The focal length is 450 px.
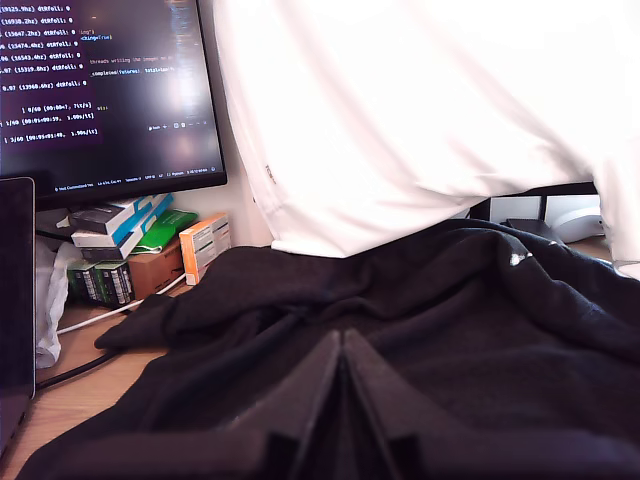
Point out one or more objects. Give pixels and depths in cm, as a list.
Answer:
- monitor [100, 89]: 53.0 cm

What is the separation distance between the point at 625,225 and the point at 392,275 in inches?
8.74

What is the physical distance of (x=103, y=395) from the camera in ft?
1.319

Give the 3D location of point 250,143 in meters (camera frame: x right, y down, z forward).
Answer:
(-0.087, -0.114, 0.543)

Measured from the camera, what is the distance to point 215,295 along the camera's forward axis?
18.42 inches

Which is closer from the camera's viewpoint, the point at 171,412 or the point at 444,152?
the point at 171,412

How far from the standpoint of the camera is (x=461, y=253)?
46.5cm

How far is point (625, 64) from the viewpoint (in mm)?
404

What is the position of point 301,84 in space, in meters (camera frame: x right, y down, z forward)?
(-0.024, -0.170, 0.500)

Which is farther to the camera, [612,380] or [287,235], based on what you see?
[287,235]

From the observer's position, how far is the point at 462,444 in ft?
0.182

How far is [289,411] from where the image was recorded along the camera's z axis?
0.281 ft

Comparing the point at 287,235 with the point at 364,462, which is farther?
the point at 287,235

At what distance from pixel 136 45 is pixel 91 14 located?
0.175 feet

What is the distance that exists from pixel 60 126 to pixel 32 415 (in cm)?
31.6

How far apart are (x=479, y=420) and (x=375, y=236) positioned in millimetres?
235

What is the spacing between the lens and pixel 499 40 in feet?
1.398

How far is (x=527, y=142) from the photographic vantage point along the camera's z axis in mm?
449
